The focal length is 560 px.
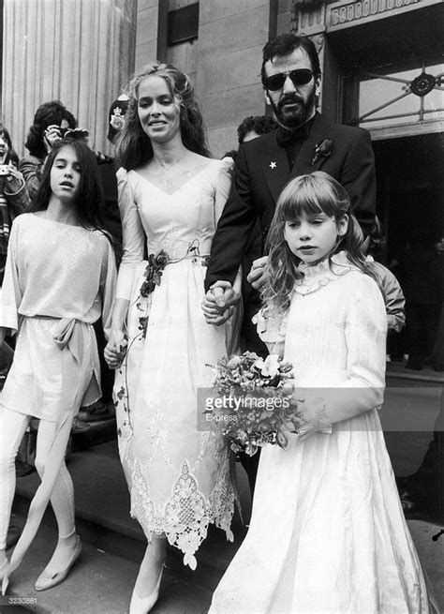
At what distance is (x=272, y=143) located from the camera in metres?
2.09

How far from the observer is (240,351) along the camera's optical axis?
2258 mm

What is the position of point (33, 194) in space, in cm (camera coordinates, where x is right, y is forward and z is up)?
(-95, 279, 56)

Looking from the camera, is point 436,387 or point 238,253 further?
point 436,387

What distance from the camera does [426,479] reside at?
2.75 metres

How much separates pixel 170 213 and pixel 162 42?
2.93 m

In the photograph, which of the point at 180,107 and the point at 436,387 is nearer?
the point at 180,107

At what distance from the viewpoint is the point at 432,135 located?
3965 mm

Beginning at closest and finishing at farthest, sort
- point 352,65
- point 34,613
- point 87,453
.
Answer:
point 34,613 → point 87,453 → point 352,65

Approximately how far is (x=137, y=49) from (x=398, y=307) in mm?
3821

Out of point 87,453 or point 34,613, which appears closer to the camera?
point 34,613

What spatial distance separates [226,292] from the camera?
200 centimetres

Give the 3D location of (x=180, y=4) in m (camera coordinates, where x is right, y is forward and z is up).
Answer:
(-0.33, 4.47, 2.43)

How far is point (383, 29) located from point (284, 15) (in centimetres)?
72

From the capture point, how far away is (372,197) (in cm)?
188

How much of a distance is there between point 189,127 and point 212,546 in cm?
178

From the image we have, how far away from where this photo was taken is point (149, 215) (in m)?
2.21

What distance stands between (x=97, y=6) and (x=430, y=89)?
2.30 m

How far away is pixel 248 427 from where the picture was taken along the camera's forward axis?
158 cm

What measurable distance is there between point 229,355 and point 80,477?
4.83ft

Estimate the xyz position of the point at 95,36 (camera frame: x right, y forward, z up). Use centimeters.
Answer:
(-84, 368, 179)

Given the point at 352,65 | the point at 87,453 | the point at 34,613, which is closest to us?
the point at 34,613

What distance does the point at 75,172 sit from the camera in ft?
7.73
